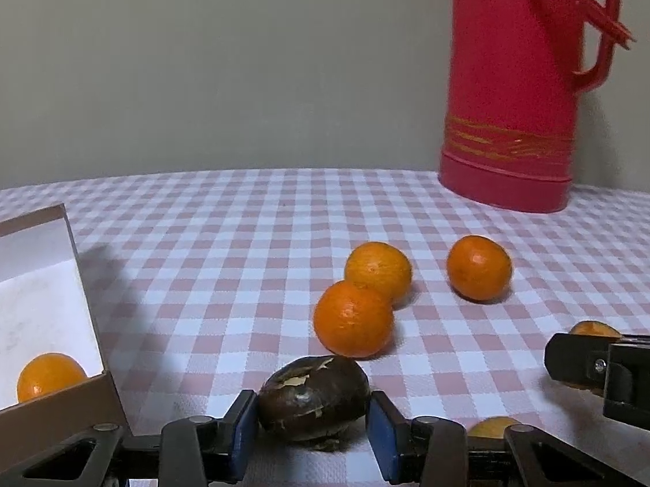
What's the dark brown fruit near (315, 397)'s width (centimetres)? About 3.8 centimetres across.
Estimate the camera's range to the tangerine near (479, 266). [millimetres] I'd estimate 236 millimetres.
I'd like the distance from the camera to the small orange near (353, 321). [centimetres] I'd say 19.5 centimetres.
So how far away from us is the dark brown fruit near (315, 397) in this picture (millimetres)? Approximately 138 millimetres.
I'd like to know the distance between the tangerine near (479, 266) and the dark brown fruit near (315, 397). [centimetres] My estimate is 14.5 centimetres.
